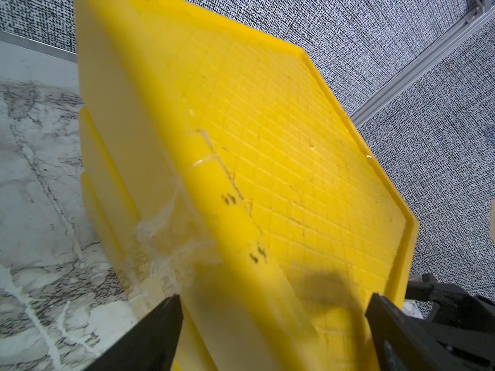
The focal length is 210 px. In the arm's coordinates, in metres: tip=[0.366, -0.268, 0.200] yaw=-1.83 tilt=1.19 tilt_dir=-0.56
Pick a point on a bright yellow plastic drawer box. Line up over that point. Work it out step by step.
Bright yellow plastic drawer box: at (300, 229)
Spot straight below the gripper: (271, 306)
Gap right in the picture ~ 0.001 m
Gap up in the picture ~ 0.027 m
Picture right, in the arm's axes = (cos(yaw), sin(yaw)) = (cos(-1.83), sin(-1.83)) = (-0.256, -0.967)
Picture up, in the arm's axes = (-sin(yaw), cos(yaw)) = (0.967, -0.256)
Move = gap right * picture right + gap up * picture up = 0.001 * (-0.256, -0.967) + 0.027 * (0.967, -0.256) = (0.026, -0.008) m
Goal = tip + move = (0.366, -0.268) + (0.026, -0.008) = (0.392, -0.276) m
Length of the move = sqrt(0.026**2 + (-0.008)**2) = 0.027 m
Already lined up (within 0.02 m)? 0.027 >= 0.02, so no
